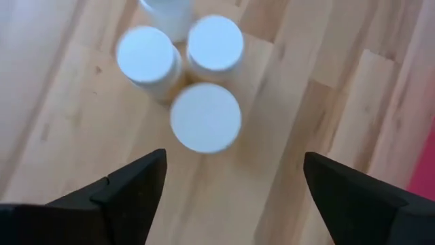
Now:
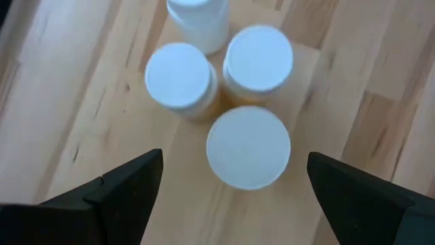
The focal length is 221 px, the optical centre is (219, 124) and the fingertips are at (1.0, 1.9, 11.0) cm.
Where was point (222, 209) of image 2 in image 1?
[187, 180]
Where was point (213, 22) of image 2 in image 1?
[177, 10]
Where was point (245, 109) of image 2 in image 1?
[205, 85]
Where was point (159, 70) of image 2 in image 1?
[130, 49]
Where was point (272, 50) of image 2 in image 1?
[226, 37]
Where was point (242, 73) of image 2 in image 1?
[203, 55]
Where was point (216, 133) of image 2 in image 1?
[180, 106]
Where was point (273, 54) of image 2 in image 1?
[227, 39]
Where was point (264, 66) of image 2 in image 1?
[220, 49]
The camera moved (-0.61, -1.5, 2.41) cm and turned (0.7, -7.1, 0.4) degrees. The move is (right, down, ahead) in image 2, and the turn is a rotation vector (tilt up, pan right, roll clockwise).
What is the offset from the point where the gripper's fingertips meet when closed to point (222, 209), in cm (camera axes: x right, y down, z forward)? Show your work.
Same point in image 1: (187, 180)
Lens distortion: small
With the camera's turn undone = (187, 180) rotated by (-0.7, 7.1, -0.4) degrees = (215, 182)
Shift in y = 182 - 209 = -27 px
Pixels from centre = 182 - 124 = 58 px
Depth = (focal length * move down - pixels from centre * move ahead) / shift = (221 * (-1.5) - 58 * 2.41) / (-27) = (-331.5 - 139.78) / (-27) = -471.28 / (-27) = 17.5 cm
Right of the camera = (x - centre x) * depth / focal length = (222 - 219) * 17.5 / 221 = 0.2 cm
Down from the camera = (y - centre y) * depth / focal length = (209 - 124) * 17.5 / 221 = 6.7 cm
Offset = (right, down, depth) - fingertips = (0.2, 6.7, 17.5) - (1.0, 1.9, 11.0) = (-0.8, 4.8, 6.5) cm
Between the fingers? no
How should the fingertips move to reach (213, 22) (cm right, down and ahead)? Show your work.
Same point in image 1: (177, 10)
Lens distortion: small
With the camera's turn undone = (177, 10) rotated by (-0.7, 7.1, -0.4) degrees = (204, 15)
Shift in x = 204 - 213 = -9 px, too small to triangulate
Depth ~ 14.0 cm
Right of the camera = (x - centre x) * depth / focal length = (213 - 219) * 14.0 / 221 = -0.4 cm
Down from the camera = (y - centre y) * depth / focal length = (22 - 124) * 14.0 / 221 = -6.5 cm
Offset = (right, down, depth) - fingertips = (-0.4, -6.5, 14.0) - (1.0, 1.9, 11.0) = (-1.4, -8.4, 3.0) cm
Between the fingers? no
